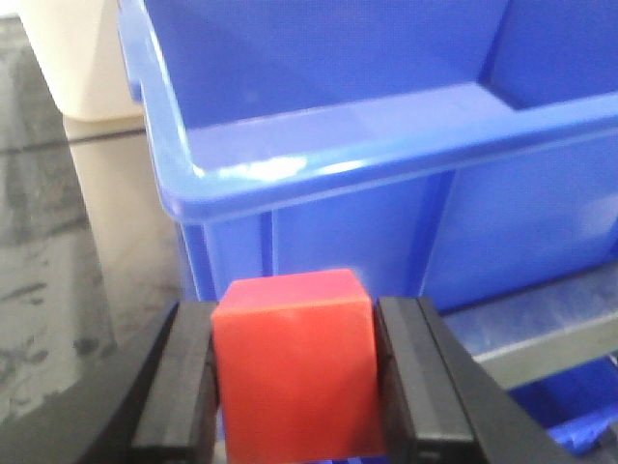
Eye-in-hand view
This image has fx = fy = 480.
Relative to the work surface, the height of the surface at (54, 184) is 0.0 cm.
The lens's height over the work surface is 28.9 cm.
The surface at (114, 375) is 21.4 cm above the work surface.
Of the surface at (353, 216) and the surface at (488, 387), the surface at (488, 387) is higher.
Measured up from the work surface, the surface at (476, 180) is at 12.4 cm.
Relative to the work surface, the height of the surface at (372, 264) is 7.4 cm.
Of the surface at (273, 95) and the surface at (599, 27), the surface at (273, 95) is lower.
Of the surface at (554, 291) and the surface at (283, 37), the surface at (554, 291) is lower.
